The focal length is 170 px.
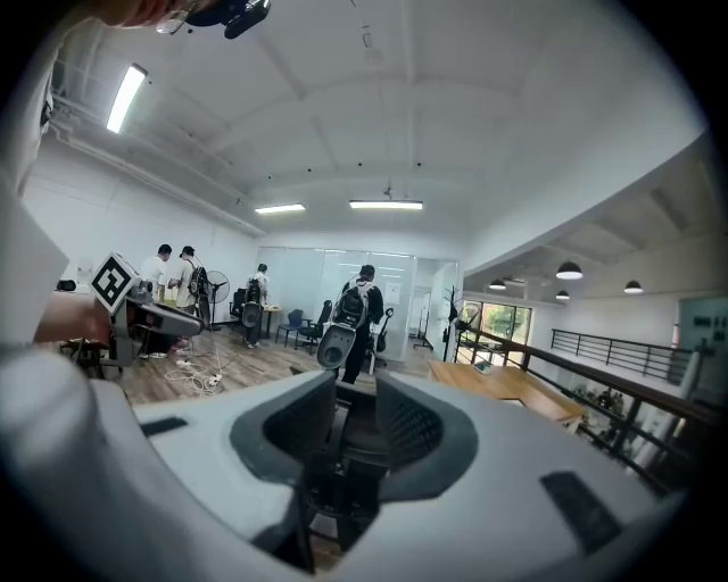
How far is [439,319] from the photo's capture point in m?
4.338

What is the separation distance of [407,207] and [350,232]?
163.9 centimetres

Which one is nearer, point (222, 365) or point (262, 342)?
point (222, 365)

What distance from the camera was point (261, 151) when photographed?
238.3cm

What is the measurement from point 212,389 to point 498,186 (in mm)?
4949

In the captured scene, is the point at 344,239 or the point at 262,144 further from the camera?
the point at 344,239

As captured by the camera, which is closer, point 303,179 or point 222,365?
point 222,365

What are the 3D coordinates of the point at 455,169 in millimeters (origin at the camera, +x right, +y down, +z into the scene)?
(1729, -2077, 2405)

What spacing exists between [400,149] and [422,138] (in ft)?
1.275

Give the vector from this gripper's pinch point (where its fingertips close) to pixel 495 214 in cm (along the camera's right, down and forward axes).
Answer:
(230.3, -128.8, 215.2)

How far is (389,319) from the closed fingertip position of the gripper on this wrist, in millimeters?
3660

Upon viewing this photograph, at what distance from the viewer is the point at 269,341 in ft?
11.798

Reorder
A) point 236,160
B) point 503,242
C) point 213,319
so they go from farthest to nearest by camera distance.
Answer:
1. point 213,319
2. point 236,160
3. point 503,242

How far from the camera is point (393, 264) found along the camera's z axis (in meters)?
3.730

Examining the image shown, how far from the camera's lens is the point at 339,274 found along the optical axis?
3.930 metres

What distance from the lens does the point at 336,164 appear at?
2.721 metres

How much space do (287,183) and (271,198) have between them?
2.698 ft

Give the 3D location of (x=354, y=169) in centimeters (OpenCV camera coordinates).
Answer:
(-3.6, -220.7, 282.1)

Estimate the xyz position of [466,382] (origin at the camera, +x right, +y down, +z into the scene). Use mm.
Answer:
(844, 716, 1088)

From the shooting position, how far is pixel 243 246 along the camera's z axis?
4.213m

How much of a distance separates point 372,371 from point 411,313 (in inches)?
60.93

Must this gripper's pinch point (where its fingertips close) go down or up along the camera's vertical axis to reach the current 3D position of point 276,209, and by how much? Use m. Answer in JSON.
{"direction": "up", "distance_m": 1.626}

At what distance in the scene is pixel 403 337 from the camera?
357.7 centimetres

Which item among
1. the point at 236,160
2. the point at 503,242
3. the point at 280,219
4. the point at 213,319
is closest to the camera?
the point at 503,242

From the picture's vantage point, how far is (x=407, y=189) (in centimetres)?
312.6

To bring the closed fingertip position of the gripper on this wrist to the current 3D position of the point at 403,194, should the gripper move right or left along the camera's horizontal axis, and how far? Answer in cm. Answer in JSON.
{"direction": "right", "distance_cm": 99.3}

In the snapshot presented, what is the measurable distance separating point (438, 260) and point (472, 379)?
303.1 cm
